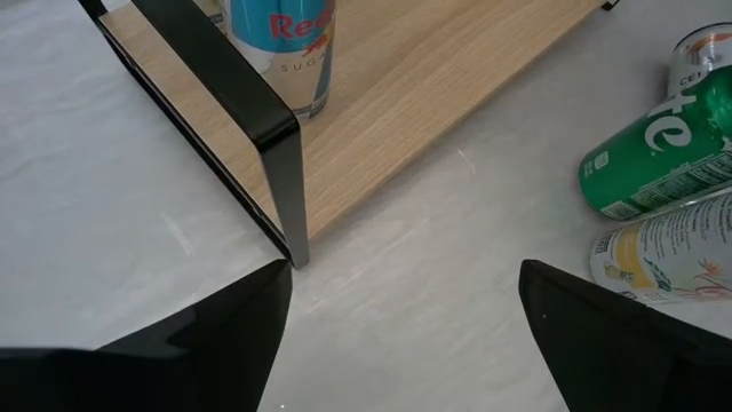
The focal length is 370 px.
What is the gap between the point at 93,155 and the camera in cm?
24.6

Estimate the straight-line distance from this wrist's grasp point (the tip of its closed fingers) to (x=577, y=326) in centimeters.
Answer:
4.6

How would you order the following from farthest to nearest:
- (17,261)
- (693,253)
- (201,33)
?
(17,261), (693,253), (201,33)

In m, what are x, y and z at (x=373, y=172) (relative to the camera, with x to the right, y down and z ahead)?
(0.003, -0.022, 0.222)

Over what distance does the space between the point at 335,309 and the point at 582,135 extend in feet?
0.832

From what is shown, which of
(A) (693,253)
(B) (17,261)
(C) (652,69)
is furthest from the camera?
(C) (652,69)

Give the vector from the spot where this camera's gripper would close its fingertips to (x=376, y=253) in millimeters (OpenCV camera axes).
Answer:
(-5, 11, 144)

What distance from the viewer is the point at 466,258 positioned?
0.863 ft

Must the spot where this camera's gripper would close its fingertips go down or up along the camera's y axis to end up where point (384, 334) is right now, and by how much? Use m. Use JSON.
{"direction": "down", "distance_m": 0.061}

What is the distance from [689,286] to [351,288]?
0.628 ft

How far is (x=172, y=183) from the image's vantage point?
0.813 feet

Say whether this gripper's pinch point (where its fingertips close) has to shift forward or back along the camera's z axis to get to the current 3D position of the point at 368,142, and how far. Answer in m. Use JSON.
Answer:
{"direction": "forward", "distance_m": 0.117}

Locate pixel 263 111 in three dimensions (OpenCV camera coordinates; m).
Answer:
(-0.022, -0.020, 0.077)

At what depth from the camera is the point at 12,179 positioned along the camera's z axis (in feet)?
0.768

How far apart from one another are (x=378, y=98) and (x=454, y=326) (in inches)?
6.22

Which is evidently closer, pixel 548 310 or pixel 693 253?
pixel 548 310

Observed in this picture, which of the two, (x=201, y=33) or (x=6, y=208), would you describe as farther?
(x=6, y=208)

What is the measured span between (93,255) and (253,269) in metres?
0.097

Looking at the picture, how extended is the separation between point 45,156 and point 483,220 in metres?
0.303

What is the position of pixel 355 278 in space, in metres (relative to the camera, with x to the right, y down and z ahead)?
(-0.009, 0.046, 0.246)

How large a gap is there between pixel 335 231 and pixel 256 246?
0.053 metres

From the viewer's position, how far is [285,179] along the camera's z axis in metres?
0.099

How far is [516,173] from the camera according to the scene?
29.2 centimetres

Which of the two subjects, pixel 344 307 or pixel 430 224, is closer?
pixel 344 307

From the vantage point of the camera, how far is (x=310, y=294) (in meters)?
0.239

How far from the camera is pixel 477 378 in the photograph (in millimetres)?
239

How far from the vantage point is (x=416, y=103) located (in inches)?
9.53
